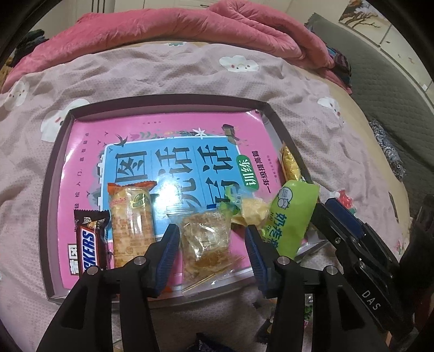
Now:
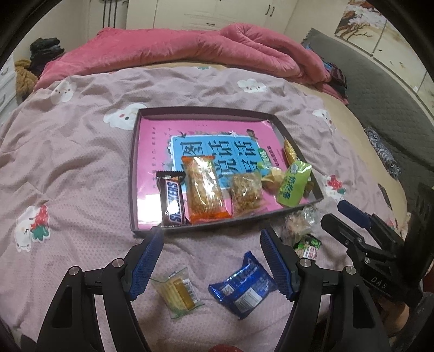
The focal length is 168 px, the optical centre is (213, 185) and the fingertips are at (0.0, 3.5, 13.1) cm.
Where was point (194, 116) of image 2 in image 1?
[145, 109]
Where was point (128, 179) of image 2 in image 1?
[39, 221]
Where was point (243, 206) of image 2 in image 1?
[199, 272]
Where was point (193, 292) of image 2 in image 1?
out of view
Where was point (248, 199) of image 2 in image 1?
[206, 263]
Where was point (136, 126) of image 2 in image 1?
[60, 135]
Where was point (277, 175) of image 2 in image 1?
[252, 216]
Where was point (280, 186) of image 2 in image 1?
[260, 230]
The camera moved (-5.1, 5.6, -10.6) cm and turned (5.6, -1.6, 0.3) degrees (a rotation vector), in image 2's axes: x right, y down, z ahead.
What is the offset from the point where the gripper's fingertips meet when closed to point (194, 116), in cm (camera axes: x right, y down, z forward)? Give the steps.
Match in image 1: (145, 109)
Lens distortion: too large to triangulate
Depth by eye ~ 31.5 cm
Right of the camera ~ -3.9 cm
Down from the camera ~ -14.0 cm
Offset = (right, down, depth) - fingertips = (-3.9, -14.0, 31.5) - (0.0, 3.5, 13.1) = (-3.9, -17.5, 18.4) cm
Between the fingers? no
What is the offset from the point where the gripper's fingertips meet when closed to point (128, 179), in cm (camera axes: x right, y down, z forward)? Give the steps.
Match in image 1: (39, 221)
Lens distortion: too large to triangulate
Depth by eye ~ 19.1 cm
Right of the camera ~ -10.7 cm
Down from the camera ~ -0.8 cm
Offset = (right, down, depth) - fingertips = (-10.7, -0.8, 19.1) - (0.0, 3.5, 13.1) = (-10.7, -4.3, 6.0) cm
Between the fingers? no
